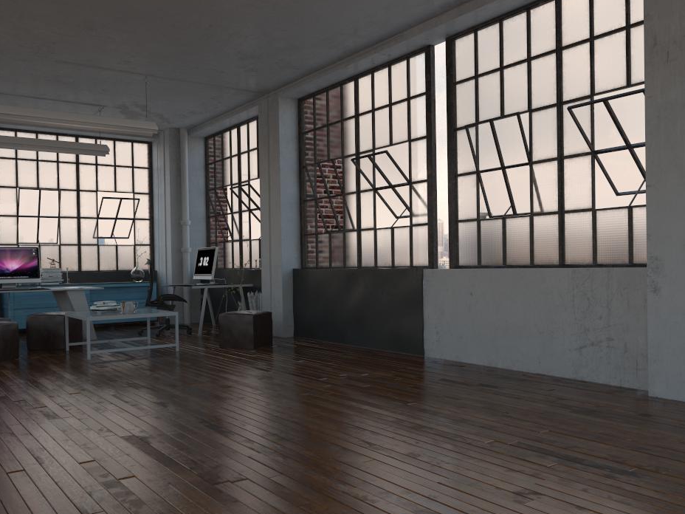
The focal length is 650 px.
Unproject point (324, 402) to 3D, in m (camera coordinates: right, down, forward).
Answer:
(-0.13, 1.01, 4.51)

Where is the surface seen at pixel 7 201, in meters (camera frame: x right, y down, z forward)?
(-5.25, -0.86, 10.24)

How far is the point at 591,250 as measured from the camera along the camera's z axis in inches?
206

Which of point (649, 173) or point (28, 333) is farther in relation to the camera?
point (28, 333)

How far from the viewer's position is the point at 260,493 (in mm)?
2713

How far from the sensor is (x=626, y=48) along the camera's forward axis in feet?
16.4

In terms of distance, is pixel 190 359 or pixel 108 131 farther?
pixel 108 131

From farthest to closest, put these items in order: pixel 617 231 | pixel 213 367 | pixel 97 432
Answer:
pixel 213 367 → pixel 617 231 → pixel 97 432

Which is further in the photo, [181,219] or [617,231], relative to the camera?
[181,219]

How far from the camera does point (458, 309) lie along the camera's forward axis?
624 centimetres

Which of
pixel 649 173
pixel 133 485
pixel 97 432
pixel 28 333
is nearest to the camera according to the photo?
pixel 133 485

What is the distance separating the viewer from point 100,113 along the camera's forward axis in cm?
978

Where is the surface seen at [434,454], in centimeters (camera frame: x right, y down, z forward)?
(46, 98, 323)

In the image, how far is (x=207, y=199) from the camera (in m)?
11.2

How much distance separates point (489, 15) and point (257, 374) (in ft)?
12.5

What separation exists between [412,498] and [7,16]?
5.71 m

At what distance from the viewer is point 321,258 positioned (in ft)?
27.6

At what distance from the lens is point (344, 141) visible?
26.2 ft

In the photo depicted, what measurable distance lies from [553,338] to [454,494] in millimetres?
3005

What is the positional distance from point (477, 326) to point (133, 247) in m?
7.28

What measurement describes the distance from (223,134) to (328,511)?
8963mm

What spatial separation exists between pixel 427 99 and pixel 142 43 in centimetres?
298

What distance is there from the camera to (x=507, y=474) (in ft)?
9.54
